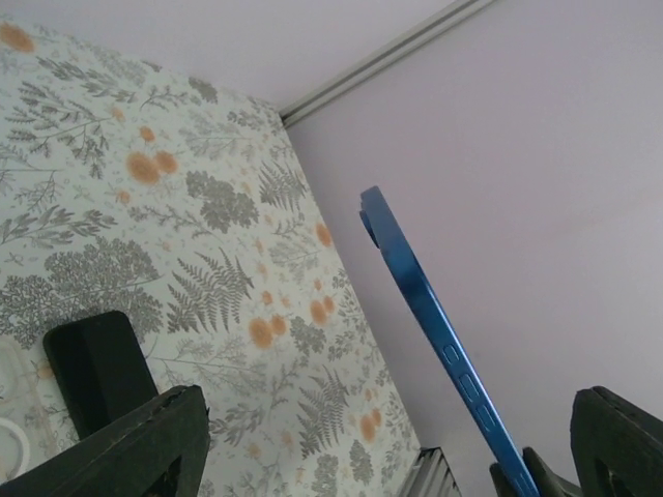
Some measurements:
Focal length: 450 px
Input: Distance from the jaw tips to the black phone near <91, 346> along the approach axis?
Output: About 8.8 inches along the axis.
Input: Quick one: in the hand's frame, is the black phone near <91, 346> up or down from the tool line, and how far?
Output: Go 6.2 inches down.
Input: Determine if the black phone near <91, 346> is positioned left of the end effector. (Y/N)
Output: Y
